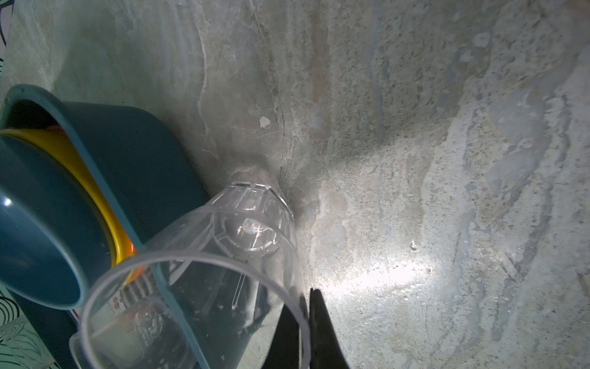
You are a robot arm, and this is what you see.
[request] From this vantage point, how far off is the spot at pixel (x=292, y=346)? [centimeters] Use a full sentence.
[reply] From where the picture was taken, the spot at pixel (x=292, y=346) is about 6.4 centimeters away.
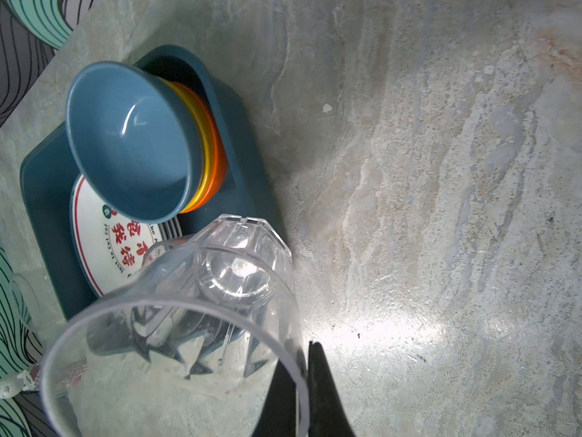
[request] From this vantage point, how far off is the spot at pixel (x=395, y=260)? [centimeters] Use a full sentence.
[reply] From where the picture was taken, the spot at pixel (x=395, y=260) is about 22.3 centimeters away.
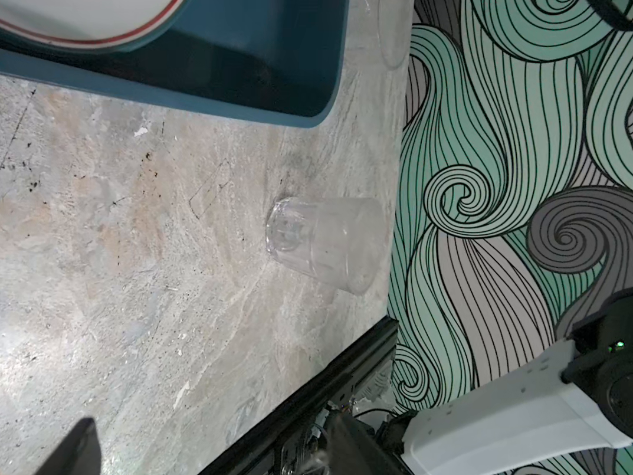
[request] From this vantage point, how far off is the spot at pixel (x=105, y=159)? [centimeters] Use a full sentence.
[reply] From where the picture was taken, the spot at pixel (x=105, y=159) is about 22.6 centimeters away.
